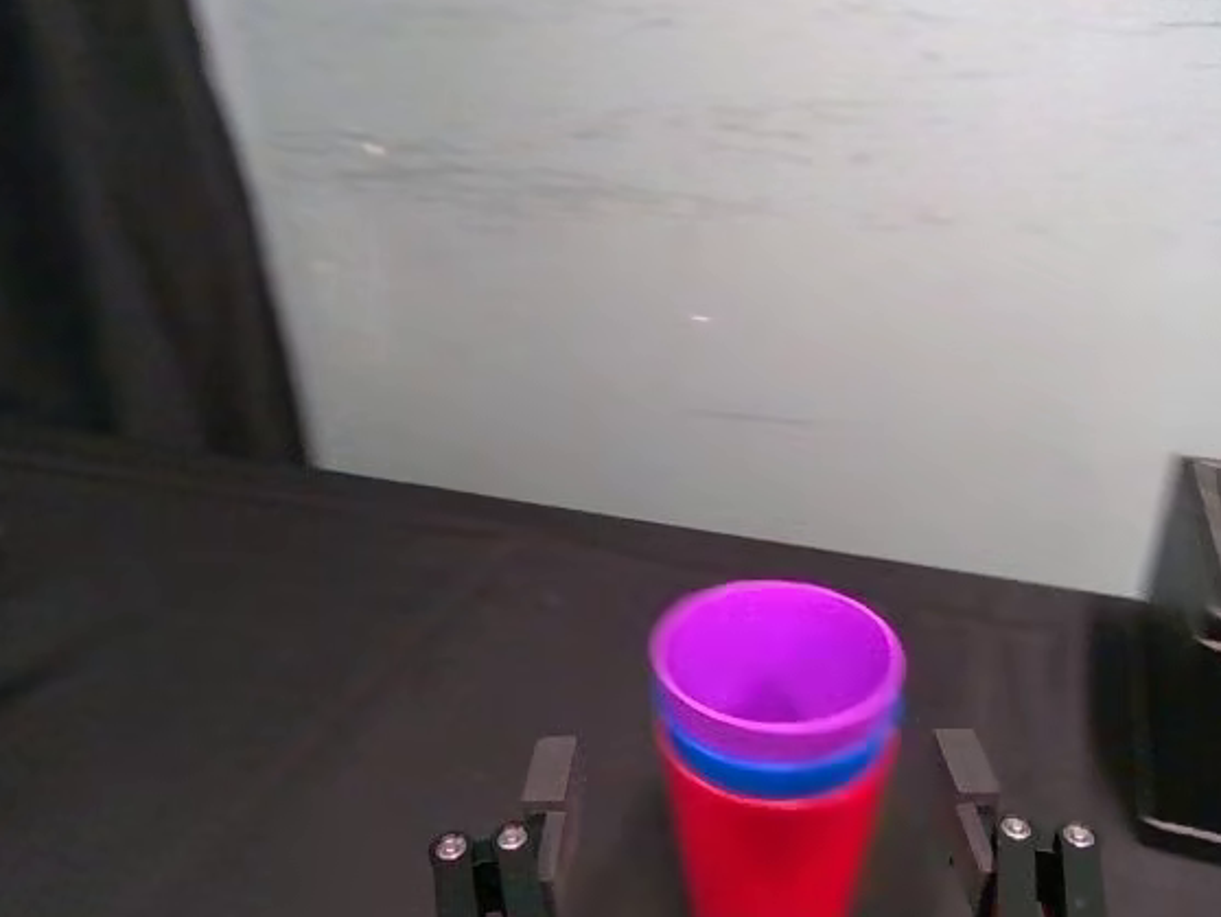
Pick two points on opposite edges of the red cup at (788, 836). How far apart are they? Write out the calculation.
Actual size ≈ 5.3 cm
Edges: (676, 835), (871, 837)
Size in pixels = √((871 − 676)² + (837 − 835)²) = 195 px
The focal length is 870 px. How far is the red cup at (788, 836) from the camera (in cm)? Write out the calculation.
Depth = focal length × actual size ÷ size in pixels = 870 × 5.3 ÷ 195 = 23.6 cm
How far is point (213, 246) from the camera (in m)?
0.81
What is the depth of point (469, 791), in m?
0.32
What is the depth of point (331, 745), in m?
0.34
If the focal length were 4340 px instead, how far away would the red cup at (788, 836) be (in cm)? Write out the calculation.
Depth = focal length × actual size ÷ size in pixels = 4340 × 5.3 ÷ 195 = 118.0 cm
